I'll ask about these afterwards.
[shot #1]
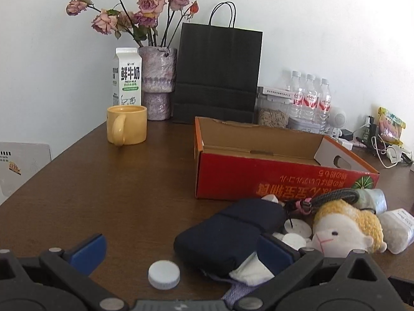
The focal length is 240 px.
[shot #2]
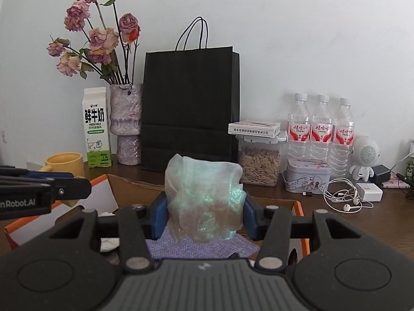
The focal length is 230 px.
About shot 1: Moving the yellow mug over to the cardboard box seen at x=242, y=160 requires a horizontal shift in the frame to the right.
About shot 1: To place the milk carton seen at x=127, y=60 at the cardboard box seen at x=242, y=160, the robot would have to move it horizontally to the right in the image.
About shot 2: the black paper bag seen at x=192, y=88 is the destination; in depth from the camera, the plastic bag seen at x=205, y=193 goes farther
